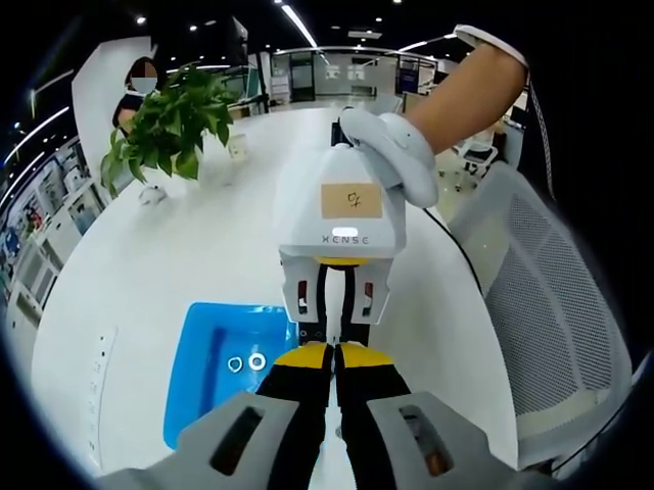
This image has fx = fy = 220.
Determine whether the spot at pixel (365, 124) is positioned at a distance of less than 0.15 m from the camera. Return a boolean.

True

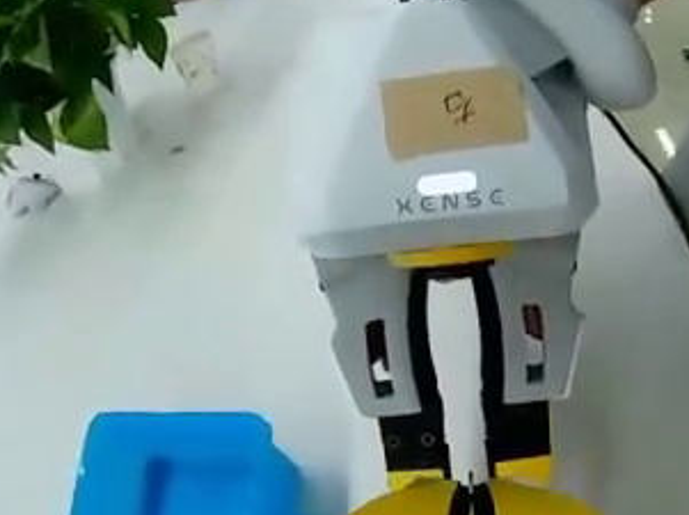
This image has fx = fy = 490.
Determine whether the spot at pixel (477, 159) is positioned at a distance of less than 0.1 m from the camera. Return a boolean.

True

